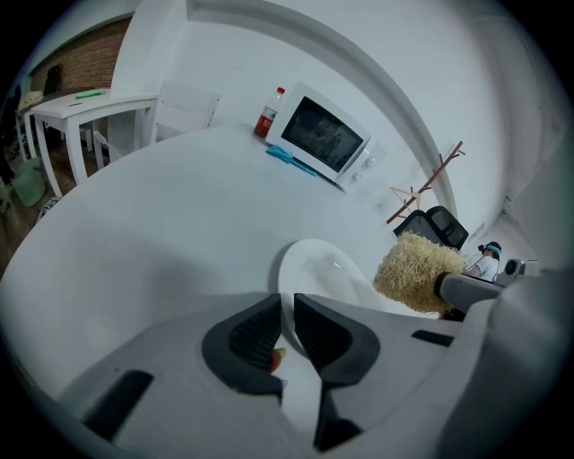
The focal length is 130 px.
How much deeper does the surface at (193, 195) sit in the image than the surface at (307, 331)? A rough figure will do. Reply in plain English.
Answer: The distance from the camera to the surface at (193, 195) exceeds that to the surface at (307, 331) by 58 mm.
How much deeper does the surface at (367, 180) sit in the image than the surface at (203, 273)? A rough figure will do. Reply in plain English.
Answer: The distance from the camera to the surface at (367, 180) exceeds that to the surface at (203, 273) by 924 mm.
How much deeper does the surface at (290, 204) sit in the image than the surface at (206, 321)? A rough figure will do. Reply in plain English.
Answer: The distance from the camera to the surface at (290, 204) exceeds that to the surface at (206, 321) by 165 mm.
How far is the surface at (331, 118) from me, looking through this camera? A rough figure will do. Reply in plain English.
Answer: In this image, the depth of the surface at (331, 118) is roughly 376 mm.
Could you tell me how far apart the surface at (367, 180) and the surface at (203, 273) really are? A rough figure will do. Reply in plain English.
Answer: The Euclidean distance from the surface at (367, 180) to the surface at (203, 273) measures 1273 mm.
